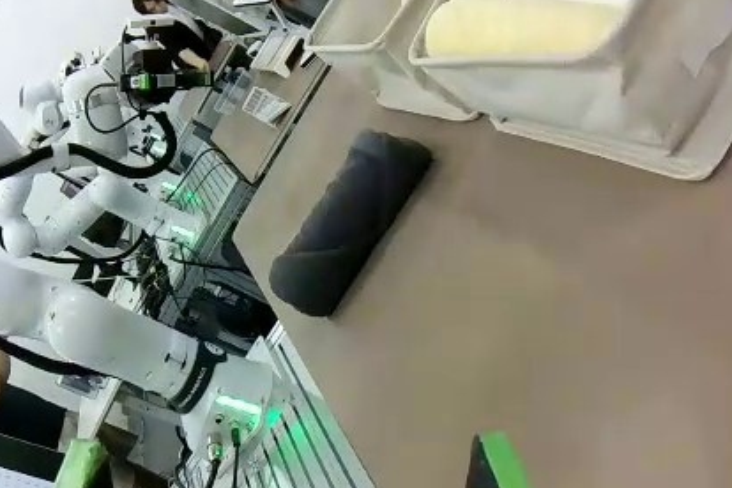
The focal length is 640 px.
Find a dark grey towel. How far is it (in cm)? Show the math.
Location: (384, 167)
Opposite edges: (292, 304), (401, 138)
Size in pixels = √((401 − 292)² + (304 − 138)²) = 199 px
Physical size ≈ 20.9 cm
Depth = focal length × physical size / size in pixels = 640 × 20.9 / 199 = 67.2 cm
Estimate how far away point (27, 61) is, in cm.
448.1
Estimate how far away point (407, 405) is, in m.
0.52
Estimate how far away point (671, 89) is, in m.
0.33
